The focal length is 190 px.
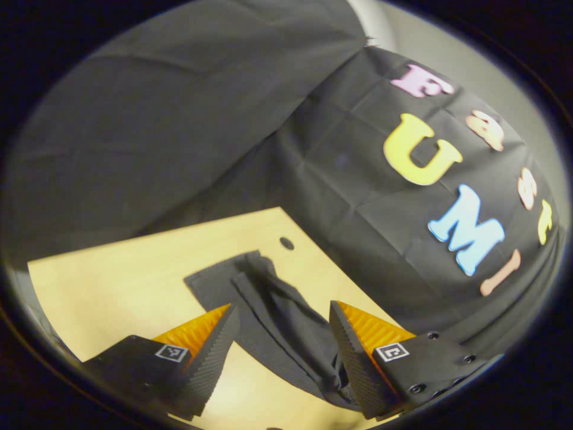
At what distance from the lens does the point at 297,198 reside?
3.737ft

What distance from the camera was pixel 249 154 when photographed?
1349mm

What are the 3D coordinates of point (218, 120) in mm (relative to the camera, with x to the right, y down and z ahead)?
(-362, -577, 862)

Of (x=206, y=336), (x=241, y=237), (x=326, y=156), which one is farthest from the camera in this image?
(x=326, y=156)

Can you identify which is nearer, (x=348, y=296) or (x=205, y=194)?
(x=348, y=296)

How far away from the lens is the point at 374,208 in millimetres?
907

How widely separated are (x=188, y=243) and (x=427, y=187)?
1.044m

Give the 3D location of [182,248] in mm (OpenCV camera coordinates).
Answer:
(-256, 92, 415)

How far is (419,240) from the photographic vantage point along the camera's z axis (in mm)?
788

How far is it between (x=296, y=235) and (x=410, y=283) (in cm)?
68.9

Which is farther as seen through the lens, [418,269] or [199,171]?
[199,171]

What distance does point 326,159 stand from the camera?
1.038 meters

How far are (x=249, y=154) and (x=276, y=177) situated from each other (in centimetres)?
33.6

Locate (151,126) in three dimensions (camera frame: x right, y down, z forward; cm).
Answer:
(-58.8, -44.5, 60.2)

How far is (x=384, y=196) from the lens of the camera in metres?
0.881

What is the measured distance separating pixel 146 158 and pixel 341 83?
1270 mm

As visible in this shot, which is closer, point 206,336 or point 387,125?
point 206,336

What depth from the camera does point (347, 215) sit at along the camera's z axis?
980 millimetres

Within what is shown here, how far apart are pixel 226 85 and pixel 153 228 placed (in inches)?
46.59

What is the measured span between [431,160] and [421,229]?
0.403 metres

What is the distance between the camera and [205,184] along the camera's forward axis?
1208 mm

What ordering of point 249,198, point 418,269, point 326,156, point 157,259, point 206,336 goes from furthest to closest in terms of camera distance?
1. point 249,198
2. point 326,156
3. point 418,269
4. point 157,259
5. point 206,336

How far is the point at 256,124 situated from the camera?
1.080m
